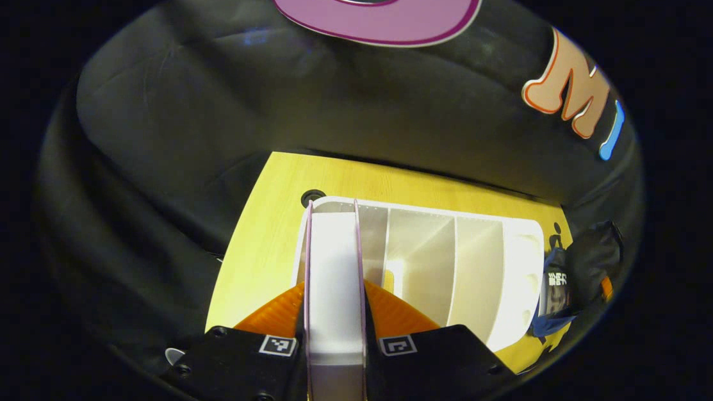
| the spot at [440, 134] or the spot at [448, 104] in front | The spot at [448, 104] |
| the spot at [189, 264] → the spot at [448, 104] length | 756 mm |
| camera-to-spot at [348, 132] distance | 393 mm |
| the spot at [458, 299] / the spot at [348, 132] distance | 407 mm |
| the spot at [441, 185] ↔ the spot at [440, 134] distance | 184 mm |
| the spot at [229, 95] z distance from camera | 280 mm |
| the spot at [441, 185] distance from lens | 495 mm |
